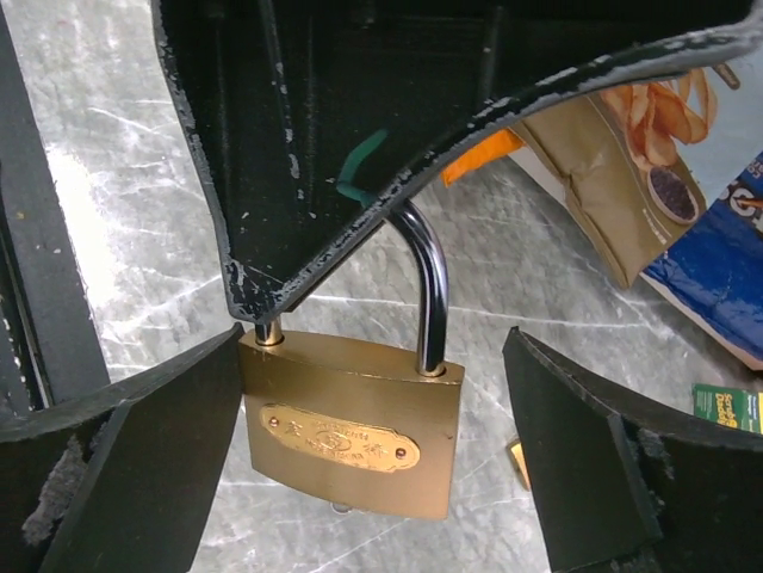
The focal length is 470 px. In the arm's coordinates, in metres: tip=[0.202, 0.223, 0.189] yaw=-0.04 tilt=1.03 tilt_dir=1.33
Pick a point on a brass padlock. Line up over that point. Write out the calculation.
Brass padlock: at (353, 418)
Where the gripper would land: (373, 342)
Offset right in the picture ≈ -0.010 m
Offset up in the picture ≈ -0.021 m
Picture right, in the arm's axes = (cos(yaw), sin(yaw)) = (cos(-0.04), sin(-0.04)) = (0.999, -0.040)
Picture up, in the arm's axes = (-sin(yaw), cos(yaw)) = (0.040, 0.999)
Move = offset right × picture right + offset up × picture up = -0.010 × (0.999, -0.040) + (-0.021) × (0.040, 0.999) = (-0.011, -0.021) m
New position = tip + move = (0.202, 0.223) + (-0.011, -0.021) = (0.191, 0.202) m
Distance to move = √((-0.011)² + (-0.021)²) = 0.024 m
Lined up already (within 0.02 m)? 0.024 ≥ 0.02, so no
